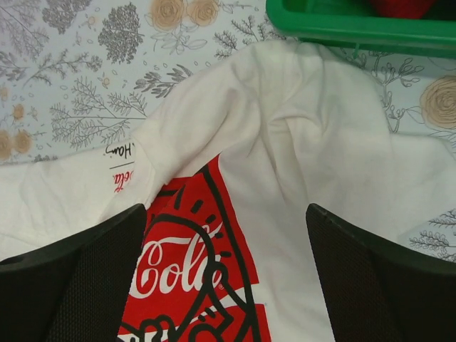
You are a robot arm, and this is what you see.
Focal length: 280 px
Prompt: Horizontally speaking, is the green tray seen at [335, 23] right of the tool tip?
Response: Yes.

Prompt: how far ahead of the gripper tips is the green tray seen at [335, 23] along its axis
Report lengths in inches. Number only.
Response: 3.9

